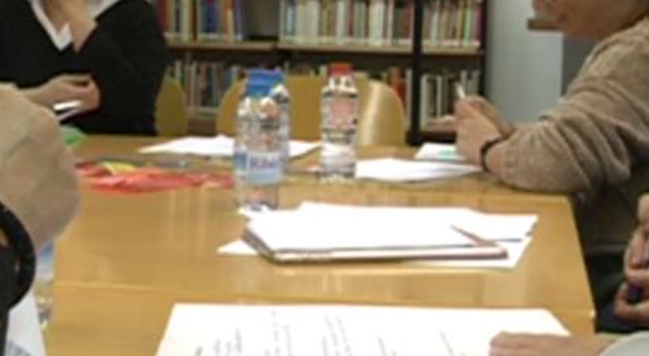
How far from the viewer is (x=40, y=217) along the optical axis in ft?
2.41

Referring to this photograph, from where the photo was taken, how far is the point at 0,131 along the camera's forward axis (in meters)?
0.73

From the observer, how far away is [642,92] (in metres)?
2.02

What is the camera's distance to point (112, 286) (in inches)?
51.9

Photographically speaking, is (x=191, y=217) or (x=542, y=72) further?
(x=542, y=72)

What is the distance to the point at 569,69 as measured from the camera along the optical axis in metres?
6.20

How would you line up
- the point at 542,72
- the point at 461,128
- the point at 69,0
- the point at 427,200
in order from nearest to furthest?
the point at 427,200 → the point at 461,128 → the point at 69,0 → the point at 542,72

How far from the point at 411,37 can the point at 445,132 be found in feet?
3.44

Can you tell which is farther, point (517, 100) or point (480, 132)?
point (517, 100)

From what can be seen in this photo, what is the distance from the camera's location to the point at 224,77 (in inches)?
260

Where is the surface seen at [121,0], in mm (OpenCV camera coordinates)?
(-522, -457, 3175)

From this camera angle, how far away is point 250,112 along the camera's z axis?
6.95 feet

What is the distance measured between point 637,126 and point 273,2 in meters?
4.74

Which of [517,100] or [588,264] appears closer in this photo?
[588,264]

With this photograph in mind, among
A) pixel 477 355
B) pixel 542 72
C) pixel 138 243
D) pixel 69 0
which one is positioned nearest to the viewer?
pixel 477 355

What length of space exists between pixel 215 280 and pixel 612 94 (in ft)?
2.99

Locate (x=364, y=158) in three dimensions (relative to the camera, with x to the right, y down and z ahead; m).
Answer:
(0.08, -0.04, 2.45)

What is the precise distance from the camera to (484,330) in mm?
1153

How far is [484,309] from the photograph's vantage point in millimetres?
1243

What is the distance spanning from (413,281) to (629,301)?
0.76 feet

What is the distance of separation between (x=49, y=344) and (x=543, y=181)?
44.1 inches

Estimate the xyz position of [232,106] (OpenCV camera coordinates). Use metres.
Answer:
(-0.24, -0.18, 3.17)

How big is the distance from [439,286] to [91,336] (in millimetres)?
412
